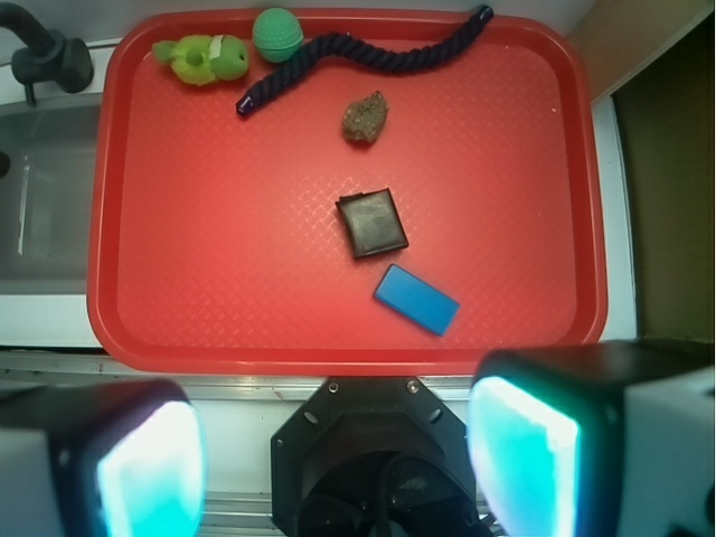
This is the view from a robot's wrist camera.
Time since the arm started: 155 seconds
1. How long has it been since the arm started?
155 seconds
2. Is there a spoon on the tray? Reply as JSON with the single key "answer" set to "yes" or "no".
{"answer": "no"}
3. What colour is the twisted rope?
Dark navy blue
4. What distance is there between the spot at 91,167 and the rock at 367,118?
Roughly 23.7 cm.
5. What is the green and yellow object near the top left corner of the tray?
It is a toy bird.
